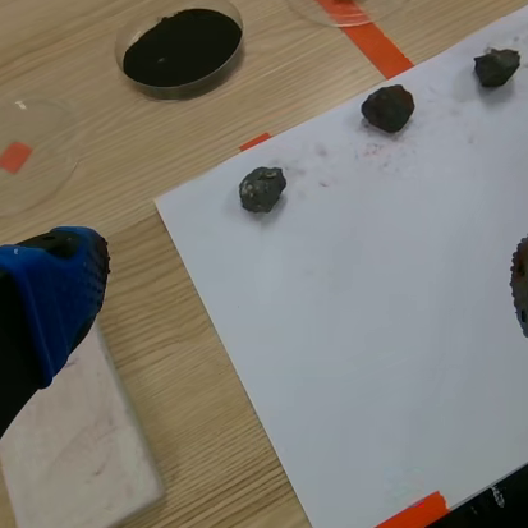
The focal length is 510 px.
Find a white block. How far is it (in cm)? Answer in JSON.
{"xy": [74, 439], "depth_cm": 22.5}
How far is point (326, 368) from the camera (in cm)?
23.9
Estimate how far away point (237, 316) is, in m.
0.256
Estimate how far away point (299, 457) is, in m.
0.223
